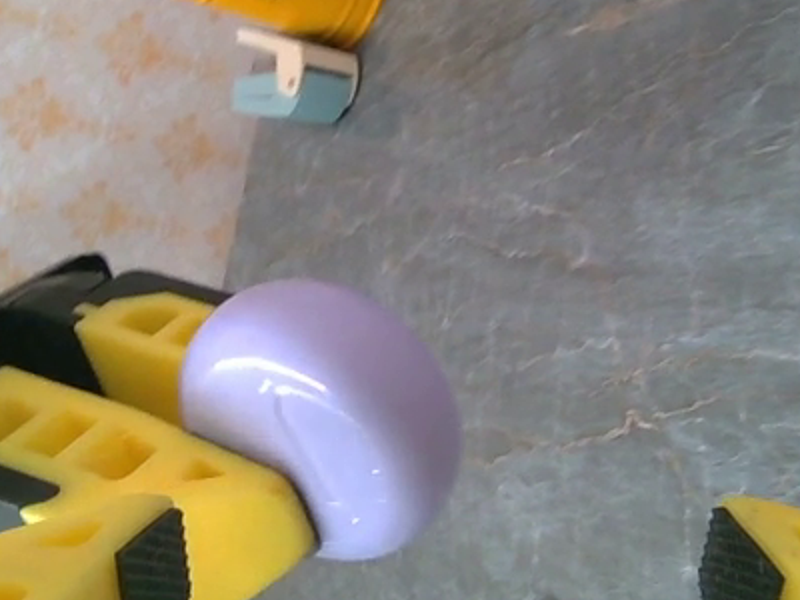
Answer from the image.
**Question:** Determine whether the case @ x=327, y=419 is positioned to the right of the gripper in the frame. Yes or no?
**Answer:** No

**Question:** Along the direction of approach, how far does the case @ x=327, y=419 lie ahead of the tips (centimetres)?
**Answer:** Around 2.2 centimetres

